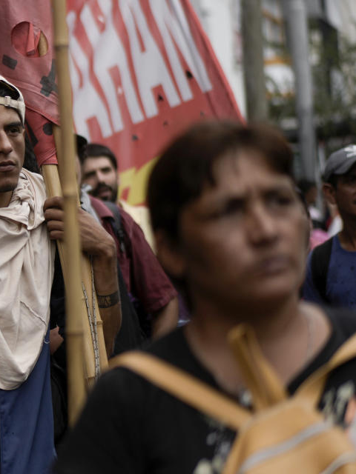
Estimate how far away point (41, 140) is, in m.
3.020
